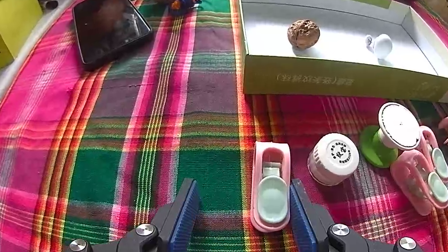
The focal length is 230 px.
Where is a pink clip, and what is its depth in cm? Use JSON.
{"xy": [272, 158], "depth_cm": 12.5}
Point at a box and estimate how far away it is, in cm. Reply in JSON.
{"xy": [331, 73], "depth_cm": 14.9}
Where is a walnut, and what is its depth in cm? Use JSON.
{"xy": [303, 32], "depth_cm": 18.0}
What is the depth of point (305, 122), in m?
0.155
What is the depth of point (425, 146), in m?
0.124
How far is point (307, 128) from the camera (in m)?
0.152
